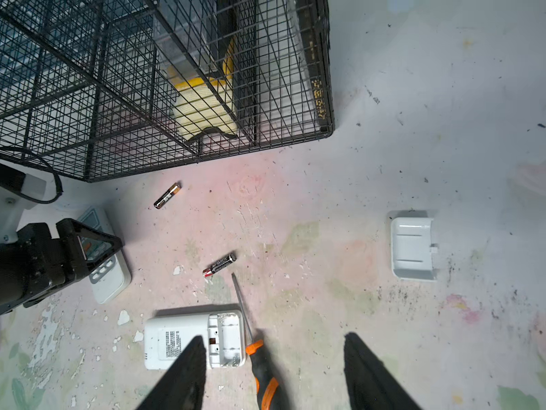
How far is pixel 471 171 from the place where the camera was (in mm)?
226

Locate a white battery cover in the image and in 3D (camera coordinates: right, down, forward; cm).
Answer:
(414, 248), at (13.7, 4.0, 22.4)

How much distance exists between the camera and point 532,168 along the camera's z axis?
212 millimetres

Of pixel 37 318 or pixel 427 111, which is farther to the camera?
pixel 37 318

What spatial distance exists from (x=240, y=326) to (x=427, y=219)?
0.716ft

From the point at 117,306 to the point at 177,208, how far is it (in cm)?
15.3

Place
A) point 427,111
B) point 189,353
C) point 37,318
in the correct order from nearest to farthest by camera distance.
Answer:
1. point 189,353
2. point 427,111
3. point 37,318

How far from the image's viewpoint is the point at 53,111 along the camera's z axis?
460 mm

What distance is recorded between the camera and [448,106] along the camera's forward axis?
0.24 metres

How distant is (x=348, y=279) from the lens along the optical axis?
0.775 feet

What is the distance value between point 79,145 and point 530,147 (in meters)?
0.47

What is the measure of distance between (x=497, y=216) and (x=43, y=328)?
601 millimetres

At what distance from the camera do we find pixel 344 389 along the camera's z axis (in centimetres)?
21.5

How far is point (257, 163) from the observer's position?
298 mm

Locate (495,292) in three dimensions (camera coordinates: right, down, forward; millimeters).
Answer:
(195, 72, 199)

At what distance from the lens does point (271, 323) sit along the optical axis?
9.79 inches

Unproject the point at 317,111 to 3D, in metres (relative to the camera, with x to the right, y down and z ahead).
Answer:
(0.045, -0.088, 0.238)

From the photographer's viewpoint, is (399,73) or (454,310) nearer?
(454,310)
